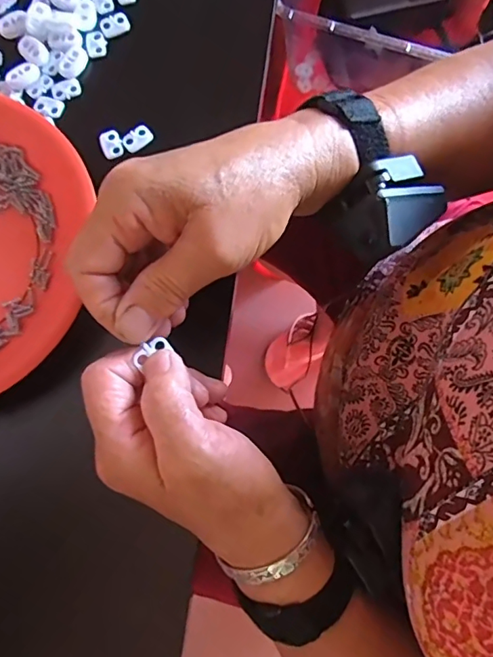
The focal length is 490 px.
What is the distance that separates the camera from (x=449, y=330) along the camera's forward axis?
9.57 inches

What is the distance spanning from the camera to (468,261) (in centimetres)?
24.5

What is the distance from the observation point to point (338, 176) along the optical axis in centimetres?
24.0

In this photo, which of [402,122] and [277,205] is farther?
[402,122]

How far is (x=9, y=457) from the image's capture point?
21.46 inches

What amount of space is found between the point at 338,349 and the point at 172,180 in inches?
9.20

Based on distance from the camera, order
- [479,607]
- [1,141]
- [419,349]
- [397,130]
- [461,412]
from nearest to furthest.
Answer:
1. [479,607]
2. [461,412]
3. [397,130]
4. [419,349]
5. [1,141]

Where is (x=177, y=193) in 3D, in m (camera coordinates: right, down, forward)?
(-0.029, -0.056, 0.205)

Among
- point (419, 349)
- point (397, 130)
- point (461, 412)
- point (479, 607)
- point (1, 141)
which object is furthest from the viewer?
point (1, 141)

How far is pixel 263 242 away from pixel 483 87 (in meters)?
0.16

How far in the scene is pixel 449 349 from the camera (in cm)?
23.9

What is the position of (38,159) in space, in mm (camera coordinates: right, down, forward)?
(-128, -104, 302)

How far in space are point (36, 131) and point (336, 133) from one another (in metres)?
0.18

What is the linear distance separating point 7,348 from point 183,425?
0.15 metres

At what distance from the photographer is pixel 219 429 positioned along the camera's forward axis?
209 mm

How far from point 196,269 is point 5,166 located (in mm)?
179

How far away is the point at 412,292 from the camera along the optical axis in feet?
0.97

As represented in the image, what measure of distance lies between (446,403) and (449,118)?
153mm

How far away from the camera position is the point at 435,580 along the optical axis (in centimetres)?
21.2

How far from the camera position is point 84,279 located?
0.22 m

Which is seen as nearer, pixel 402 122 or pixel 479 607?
pixel 479 607

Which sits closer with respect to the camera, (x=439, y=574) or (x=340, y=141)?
(x=439, y=574)

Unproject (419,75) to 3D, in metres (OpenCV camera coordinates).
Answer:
(0.097, -0.141, 0.275)
